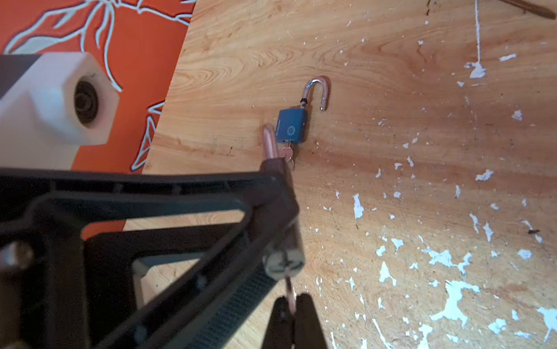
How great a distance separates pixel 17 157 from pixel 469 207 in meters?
0.252

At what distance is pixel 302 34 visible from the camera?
0.382 m

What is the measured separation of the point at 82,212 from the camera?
3.57 inches

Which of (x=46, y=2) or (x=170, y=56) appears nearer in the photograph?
(x=46, y=2)

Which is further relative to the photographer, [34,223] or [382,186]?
[382,186]

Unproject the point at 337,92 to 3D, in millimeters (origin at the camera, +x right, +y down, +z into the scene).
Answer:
(63, -83, 324)

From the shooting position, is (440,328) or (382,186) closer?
(440,328)

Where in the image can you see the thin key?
(290, 291)

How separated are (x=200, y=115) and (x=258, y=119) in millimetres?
154

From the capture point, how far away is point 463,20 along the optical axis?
24.3 cm

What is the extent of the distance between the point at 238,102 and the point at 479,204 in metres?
0.329

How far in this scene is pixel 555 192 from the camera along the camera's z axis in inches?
7.37

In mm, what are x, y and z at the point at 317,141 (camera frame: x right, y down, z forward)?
(42, -34, 330)

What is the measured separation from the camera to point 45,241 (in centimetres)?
8.4

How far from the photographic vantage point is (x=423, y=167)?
247mm

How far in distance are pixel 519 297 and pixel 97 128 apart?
0.820 feet

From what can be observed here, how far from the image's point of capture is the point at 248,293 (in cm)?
11.7

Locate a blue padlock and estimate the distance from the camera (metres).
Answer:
(291, 124), 0.344 metres

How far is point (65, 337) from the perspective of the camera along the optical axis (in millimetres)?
78
